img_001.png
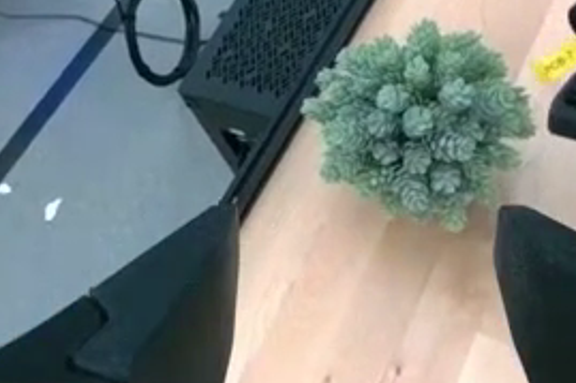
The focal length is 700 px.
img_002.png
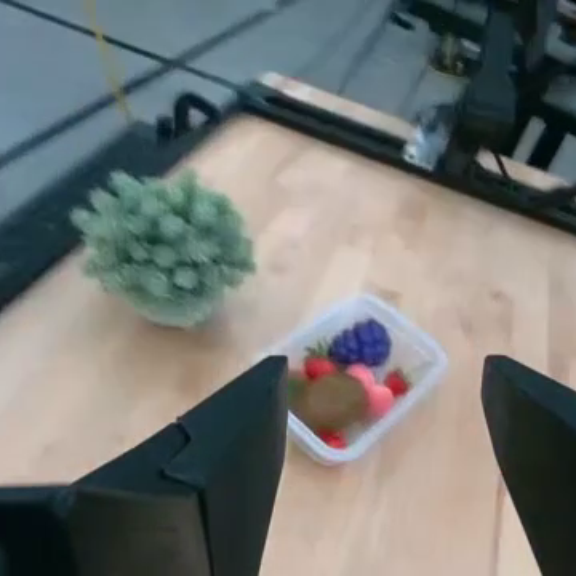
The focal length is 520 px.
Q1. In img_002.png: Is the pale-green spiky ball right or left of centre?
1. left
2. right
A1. 1. left

